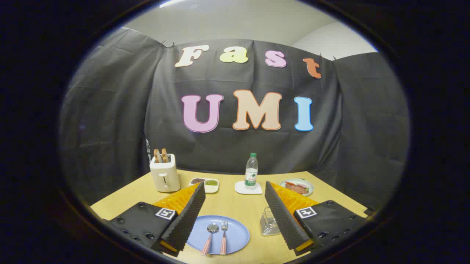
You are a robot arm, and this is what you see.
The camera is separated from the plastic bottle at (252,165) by 574 mm.
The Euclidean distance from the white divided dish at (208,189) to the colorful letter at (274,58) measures 1233 mm.
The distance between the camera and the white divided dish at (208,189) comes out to 548 mm.
